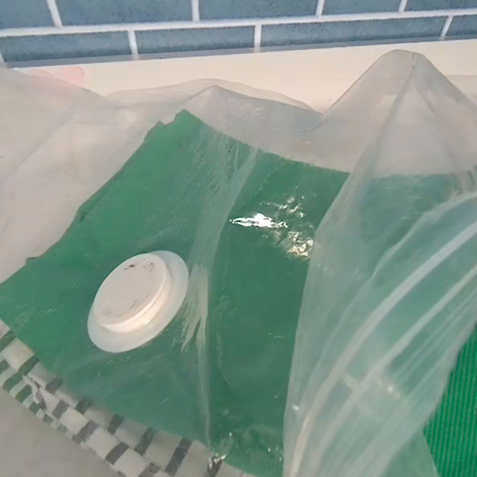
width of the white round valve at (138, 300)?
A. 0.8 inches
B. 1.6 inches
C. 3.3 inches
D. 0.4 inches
B

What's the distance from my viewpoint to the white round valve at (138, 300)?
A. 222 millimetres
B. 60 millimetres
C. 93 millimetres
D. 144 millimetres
A

